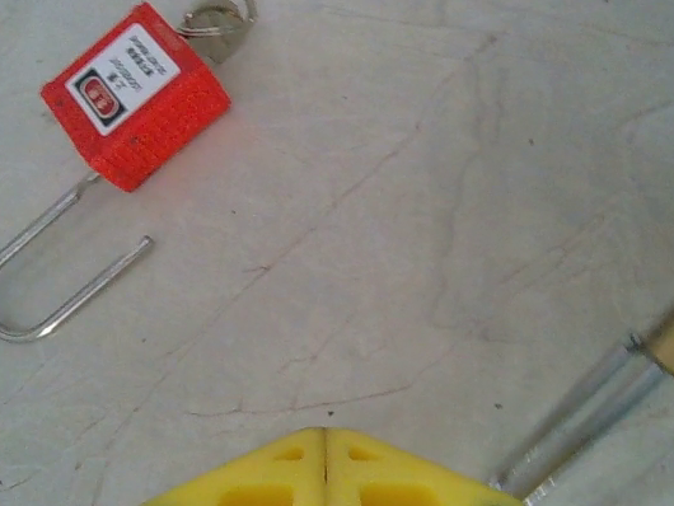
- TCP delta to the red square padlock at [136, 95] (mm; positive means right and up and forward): (-55, +54, +86)
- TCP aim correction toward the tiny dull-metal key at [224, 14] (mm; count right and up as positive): (-31, +76)
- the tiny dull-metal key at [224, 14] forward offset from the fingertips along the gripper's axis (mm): 108
